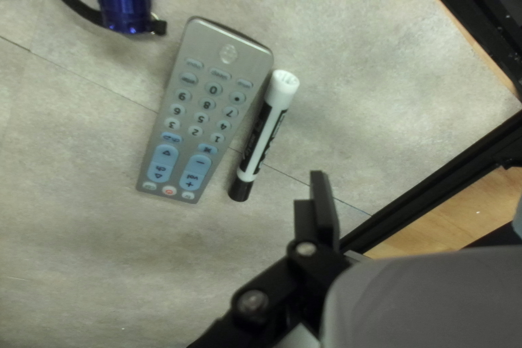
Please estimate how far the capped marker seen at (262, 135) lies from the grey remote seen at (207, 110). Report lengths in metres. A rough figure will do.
0.04 metres
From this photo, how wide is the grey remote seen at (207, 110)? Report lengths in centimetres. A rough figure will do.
5 centimetres
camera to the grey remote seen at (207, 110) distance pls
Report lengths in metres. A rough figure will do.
0.21 metres
